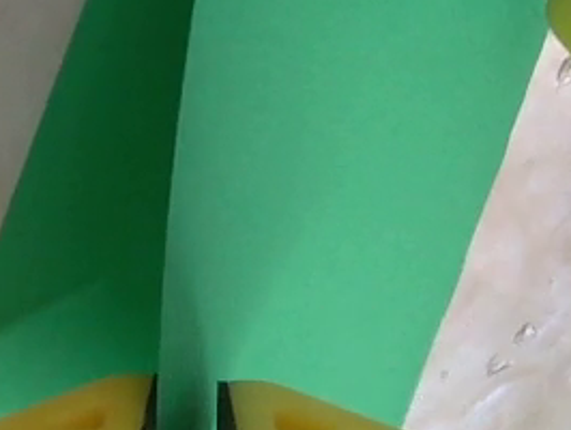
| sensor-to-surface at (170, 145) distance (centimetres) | 10.5 |
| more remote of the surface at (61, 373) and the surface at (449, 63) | surface at (449, 63) |
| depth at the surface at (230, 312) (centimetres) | 12.7 |
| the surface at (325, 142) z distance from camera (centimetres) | 12.5 |
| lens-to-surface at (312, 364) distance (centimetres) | 15.0 |
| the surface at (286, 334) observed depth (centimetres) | 14.0 |
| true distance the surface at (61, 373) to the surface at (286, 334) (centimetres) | 4.2 |
